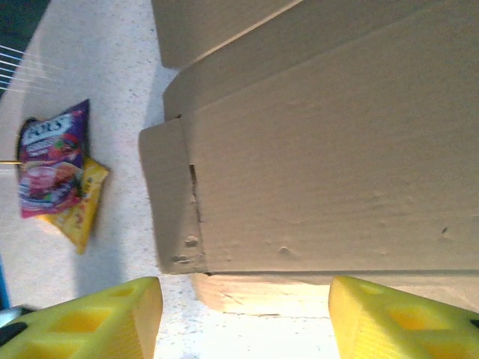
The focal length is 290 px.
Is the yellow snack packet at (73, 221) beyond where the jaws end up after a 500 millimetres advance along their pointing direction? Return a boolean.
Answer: False
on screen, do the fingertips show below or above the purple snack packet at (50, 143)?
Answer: Below
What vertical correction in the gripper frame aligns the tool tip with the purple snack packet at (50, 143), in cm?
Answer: down by 6.0
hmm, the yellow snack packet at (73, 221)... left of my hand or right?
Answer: left
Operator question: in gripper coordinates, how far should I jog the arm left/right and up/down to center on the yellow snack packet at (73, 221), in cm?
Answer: left by 24.4, then down by 16.4
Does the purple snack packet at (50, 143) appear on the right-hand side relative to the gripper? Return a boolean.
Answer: False
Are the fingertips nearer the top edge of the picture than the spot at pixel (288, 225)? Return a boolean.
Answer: False
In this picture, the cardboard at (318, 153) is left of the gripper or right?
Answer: right
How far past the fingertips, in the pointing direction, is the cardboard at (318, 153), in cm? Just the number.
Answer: 13.8
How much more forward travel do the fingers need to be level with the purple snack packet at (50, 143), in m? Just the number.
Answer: 0.323
